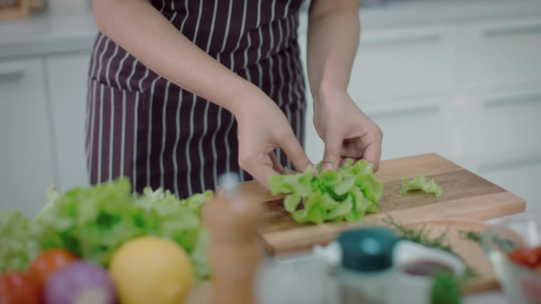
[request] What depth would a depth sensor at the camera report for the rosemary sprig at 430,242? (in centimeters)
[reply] approximately 112.2 cm
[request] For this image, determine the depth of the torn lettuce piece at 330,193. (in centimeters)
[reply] approximately 126.7 cm
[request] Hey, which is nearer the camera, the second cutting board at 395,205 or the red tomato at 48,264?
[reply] the red tomato
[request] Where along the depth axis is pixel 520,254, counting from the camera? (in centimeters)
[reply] approximately 97.4 cm
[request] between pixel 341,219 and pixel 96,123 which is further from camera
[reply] pixel 96,123
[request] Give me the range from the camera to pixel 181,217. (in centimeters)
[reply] approximately 103.0 cm
